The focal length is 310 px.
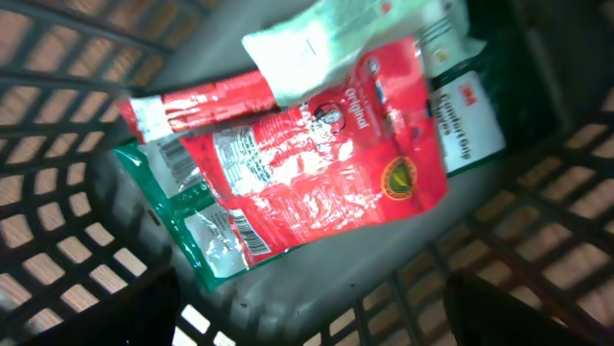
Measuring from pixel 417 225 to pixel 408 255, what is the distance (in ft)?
0.082

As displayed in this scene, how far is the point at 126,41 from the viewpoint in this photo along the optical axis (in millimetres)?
172

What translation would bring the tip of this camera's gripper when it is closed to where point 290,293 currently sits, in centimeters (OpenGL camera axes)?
(-1.6, -7.1, -17.7)

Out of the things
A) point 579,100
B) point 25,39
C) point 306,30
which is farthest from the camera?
point 579,100

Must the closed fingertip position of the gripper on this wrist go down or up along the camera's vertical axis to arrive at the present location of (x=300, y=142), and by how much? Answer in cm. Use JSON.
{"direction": "up", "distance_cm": 5.2}

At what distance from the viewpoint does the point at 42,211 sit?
0.691 ft

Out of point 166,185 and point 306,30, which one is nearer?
point 306,30

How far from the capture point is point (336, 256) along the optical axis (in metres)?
0.257

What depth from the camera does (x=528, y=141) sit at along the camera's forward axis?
0.713ft

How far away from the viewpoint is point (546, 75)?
0.208 m

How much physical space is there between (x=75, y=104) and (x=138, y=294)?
0.522 feet

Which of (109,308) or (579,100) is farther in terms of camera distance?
(579,100)

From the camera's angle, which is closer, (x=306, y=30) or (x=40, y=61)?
(x=40, y=61)

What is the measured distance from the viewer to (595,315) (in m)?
0.134

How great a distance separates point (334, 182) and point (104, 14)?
0.486ft

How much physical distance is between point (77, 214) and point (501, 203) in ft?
1.013

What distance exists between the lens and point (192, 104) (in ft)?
0.710

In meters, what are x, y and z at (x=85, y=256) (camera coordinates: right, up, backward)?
(-0.163, -0.060, -0.224)

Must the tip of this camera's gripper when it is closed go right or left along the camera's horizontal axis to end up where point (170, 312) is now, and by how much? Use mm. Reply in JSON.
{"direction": "left", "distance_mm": 42}

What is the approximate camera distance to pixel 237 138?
197mm

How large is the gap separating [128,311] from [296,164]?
0.132m

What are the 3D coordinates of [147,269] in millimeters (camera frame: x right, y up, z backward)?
(-133, -78, -253)

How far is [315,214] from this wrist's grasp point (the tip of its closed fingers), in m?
0.113

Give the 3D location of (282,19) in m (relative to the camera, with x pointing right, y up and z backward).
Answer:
(-0.019, 0.105, -0.212)

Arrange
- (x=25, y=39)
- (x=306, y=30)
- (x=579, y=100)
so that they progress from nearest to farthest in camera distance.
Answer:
(x=25, y=39) < (x=306, y=30) < (x=579, y=100)

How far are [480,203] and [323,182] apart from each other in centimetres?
12.0

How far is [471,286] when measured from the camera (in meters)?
0.080
